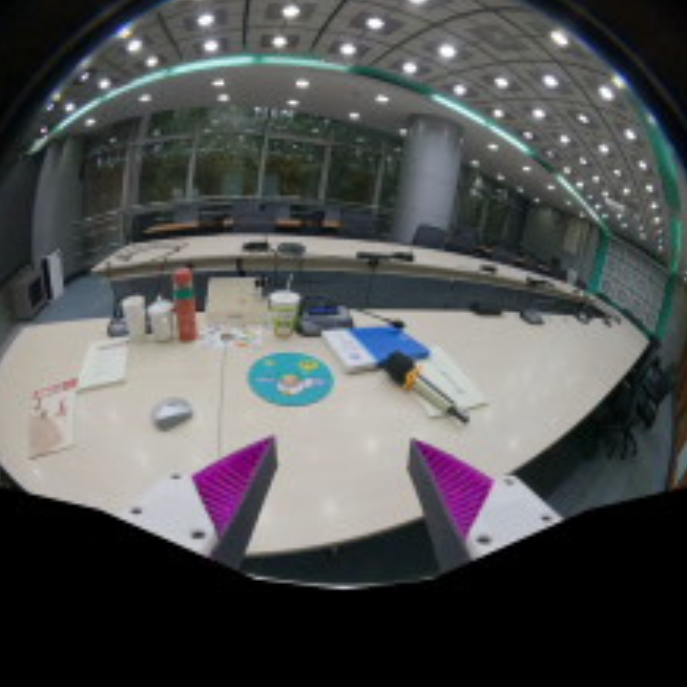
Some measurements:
<question>What is the depth value of pixel [367, 512], in cm?</question>
<answer>40</answer>
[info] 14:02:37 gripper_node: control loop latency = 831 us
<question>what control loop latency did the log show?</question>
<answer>831 us</answer>
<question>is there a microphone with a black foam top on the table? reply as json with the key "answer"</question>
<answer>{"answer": "yes"}</answer>
<question>camera distance: the pale curved table at [338, 461] less than pixel [445, 219]?</question>
<answer>yes</answer>
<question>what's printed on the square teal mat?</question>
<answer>the teal mat is round, with cartoon pictures</answer>
<question>Which is more close to camera, the cup at [285, 310] or the small grey mouse at [171, 414]?</question>
<answer>small grey mouse</answer>
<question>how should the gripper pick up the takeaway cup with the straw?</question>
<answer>grip it gently around the sides and keep it upright so it doesn't squash or spill.</answer>
